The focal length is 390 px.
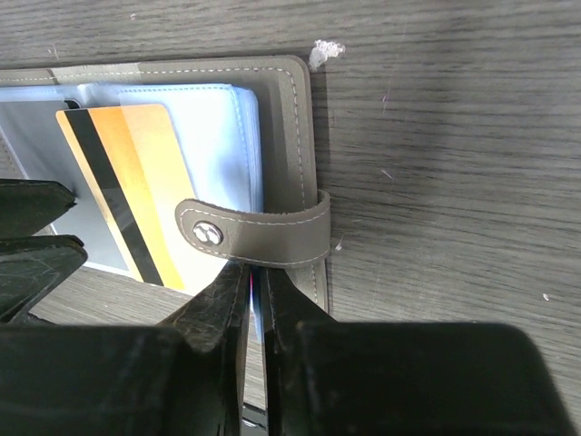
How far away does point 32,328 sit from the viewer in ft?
0.110

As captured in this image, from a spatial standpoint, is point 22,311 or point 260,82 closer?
point 260,82

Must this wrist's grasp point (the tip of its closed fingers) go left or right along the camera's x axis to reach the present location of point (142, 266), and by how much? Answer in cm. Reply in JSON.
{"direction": "left", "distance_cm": 5.6}

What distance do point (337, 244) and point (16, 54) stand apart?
0.482 feet

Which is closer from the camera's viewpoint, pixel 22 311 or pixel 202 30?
pixel 202 30

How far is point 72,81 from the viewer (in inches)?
5.57

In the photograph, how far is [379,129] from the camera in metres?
0.110

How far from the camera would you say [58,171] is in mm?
168

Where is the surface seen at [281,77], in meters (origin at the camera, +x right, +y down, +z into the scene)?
(-0.003, -0.039, 0.109)

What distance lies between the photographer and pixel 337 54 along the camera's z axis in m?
0.103

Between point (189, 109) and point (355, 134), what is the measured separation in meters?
0.052

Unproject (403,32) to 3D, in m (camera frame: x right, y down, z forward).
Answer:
(0.027, -0.044, 0.095)

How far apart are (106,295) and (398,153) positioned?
0.634 ft

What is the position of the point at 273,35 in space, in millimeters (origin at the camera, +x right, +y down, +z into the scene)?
(-5, -50, 107)

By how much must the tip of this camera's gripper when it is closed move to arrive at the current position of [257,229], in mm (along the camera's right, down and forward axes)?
(4, -14, -34)

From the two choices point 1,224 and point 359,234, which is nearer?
point 359,234

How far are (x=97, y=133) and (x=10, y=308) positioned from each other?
0.244ft

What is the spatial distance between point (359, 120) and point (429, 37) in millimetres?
26

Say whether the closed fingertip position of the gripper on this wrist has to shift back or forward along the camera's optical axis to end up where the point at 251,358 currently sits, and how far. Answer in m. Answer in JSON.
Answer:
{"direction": "forward", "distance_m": 0.048}

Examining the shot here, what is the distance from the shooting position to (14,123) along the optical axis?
0.165 m

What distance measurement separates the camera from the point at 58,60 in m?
0.142

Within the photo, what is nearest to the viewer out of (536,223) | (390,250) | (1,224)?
(536,223)

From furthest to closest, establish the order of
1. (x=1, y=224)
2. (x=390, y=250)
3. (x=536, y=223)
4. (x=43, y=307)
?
(x=43, y=307), (x=1, y=224), (x=390, y=250), (x=536, y=223)

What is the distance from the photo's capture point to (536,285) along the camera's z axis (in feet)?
0.381

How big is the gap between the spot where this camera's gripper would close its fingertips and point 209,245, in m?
0.028

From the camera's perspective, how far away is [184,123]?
0.409 ft

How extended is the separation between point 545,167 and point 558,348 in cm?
6.1
